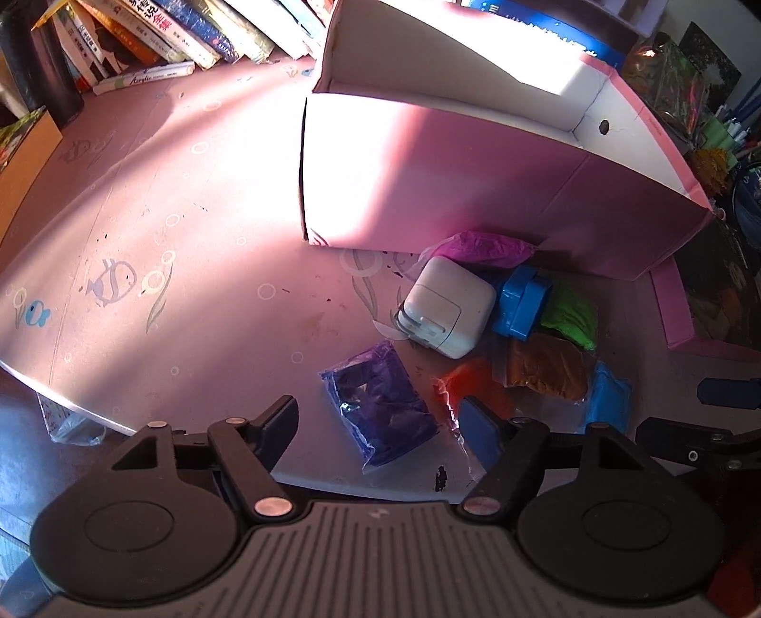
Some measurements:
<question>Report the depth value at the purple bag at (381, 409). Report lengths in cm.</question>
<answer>17.1</answer>
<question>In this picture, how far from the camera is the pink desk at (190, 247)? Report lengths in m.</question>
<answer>0.203</answer>
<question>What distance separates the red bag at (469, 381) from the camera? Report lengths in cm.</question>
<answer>18.6</answer>
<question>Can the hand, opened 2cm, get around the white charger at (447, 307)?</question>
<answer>No</answer>
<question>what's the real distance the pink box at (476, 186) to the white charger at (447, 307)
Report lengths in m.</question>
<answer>0.065</answer>
